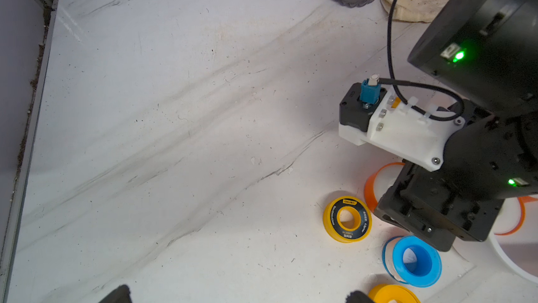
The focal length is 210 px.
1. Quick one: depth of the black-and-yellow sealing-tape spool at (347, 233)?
26.2 cm
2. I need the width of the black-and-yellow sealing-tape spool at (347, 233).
5.9 cm
